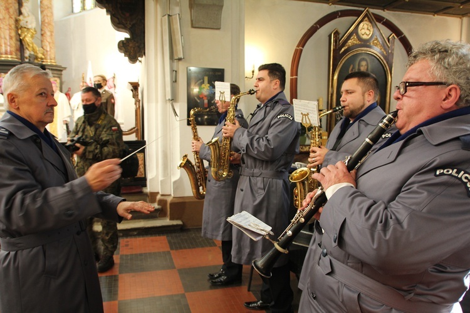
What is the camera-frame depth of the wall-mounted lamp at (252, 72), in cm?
606.2
